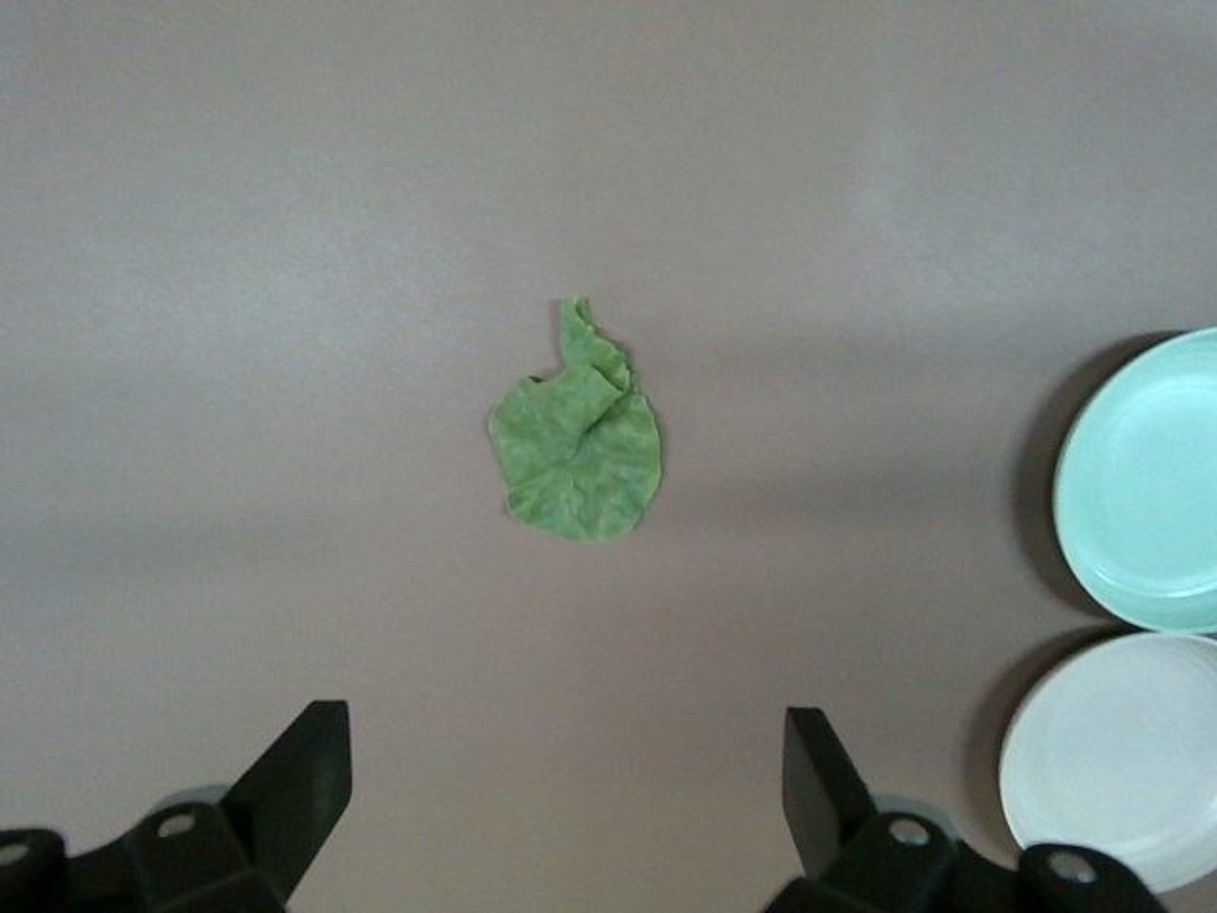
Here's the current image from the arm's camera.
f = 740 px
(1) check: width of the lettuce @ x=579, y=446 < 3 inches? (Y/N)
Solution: N.
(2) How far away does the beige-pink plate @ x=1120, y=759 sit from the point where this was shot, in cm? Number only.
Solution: 51.3
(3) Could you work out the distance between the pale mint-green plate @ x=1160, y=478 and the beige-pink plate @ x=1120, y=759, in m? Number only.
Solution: 0.202
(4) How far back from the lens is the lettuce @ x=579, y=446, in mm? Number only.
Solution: 459
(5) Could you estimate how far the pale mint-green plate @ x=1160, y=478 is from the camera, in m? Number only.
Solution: 0.477
